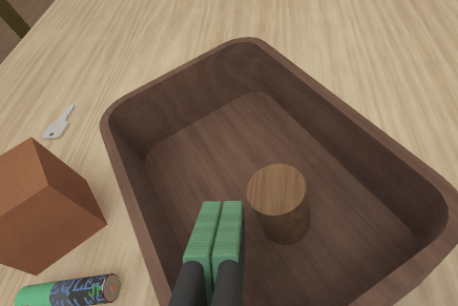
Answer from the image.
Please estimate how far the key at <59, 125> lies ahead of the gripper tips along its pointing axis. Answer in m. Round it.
0.14 m
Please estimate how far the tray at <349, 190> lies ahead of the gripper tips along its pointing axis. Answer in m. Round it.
0.04 m
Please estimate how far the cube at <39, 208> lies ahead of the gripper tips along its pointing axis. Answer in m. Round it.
0.03 m
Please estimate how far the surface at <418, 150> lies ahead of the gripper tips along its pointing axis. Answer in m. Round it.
0.05 m
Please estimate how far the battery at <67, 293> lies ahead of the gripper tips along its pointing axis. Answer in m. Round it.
0.01 m
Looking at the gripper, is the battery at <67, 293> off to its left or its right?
left
